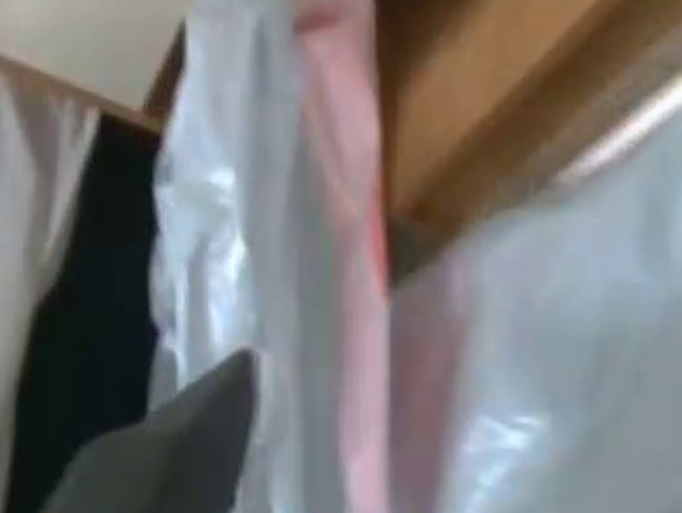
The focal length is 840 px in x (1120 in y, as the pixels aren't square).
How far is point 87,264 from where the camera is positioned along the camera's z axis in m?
0.66

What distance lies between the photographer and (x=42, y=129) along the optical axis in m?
0.65

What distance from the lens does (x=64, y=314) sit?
0.64 metres

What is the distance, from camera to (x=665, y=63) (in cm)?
55.0

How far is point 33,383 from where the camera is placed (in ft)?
1.99

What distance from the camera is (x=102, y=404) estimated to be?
640mm

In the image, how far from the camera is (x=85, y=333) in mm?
646

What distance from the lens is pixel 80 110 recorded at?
663mm

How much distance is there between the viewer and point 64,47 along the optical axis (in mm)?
566
